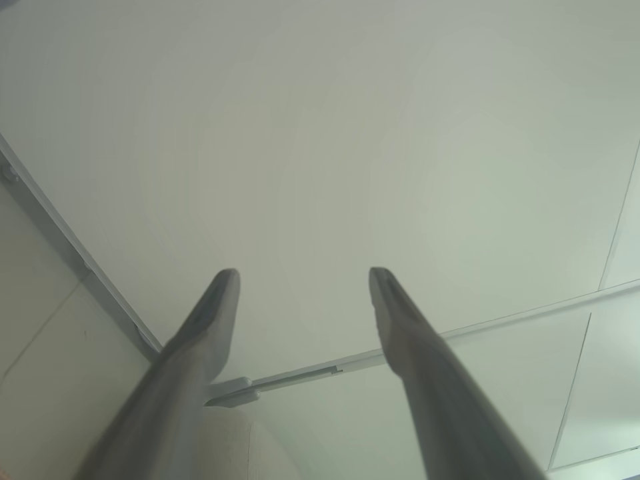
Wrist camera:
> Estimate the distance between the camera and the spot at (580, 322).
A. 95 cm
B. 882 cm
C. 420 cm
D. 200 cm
A
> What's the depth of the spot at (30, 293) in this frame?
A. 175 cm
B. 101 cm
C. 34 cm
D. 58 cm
D
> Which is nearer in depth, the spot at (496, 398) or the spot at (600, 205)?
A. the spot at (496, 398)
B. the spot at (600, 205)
B
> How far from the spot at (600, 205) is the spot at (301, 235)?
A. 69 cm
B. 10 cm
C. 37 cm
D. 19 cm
A
